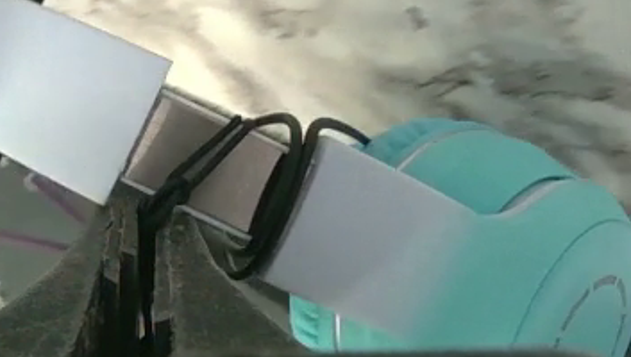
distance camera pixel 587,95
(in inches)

10.7

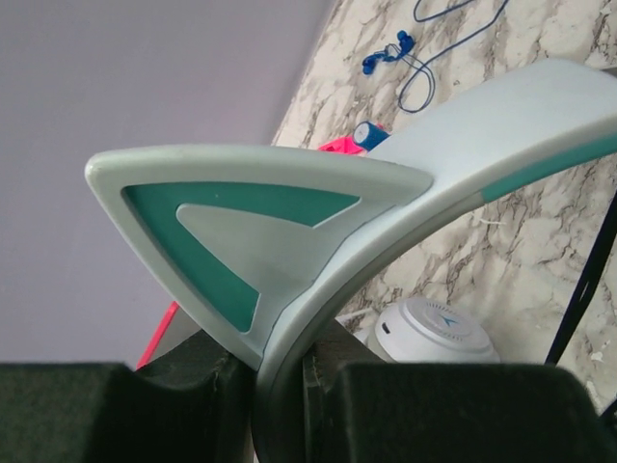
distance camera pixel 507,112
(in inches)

2.8

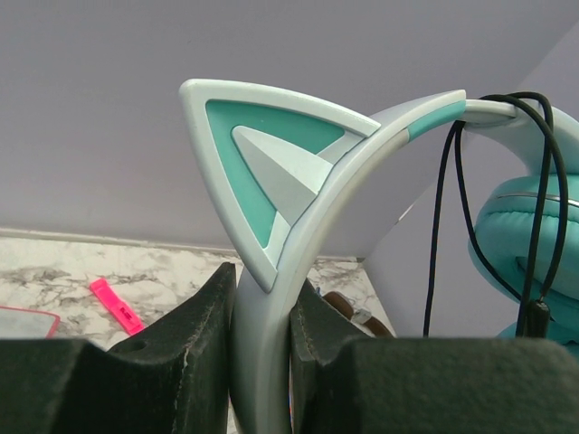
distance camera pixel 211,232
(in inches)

31.5

